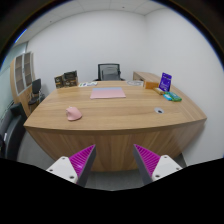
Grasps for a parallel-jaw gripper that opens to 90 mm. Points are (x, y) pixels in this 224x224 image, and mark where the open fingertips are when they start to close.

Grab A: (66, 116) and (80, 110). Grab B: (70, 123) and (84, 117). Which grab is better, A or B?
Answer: A

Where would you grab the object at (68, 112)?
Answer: [[67, 117], [80, 111]]

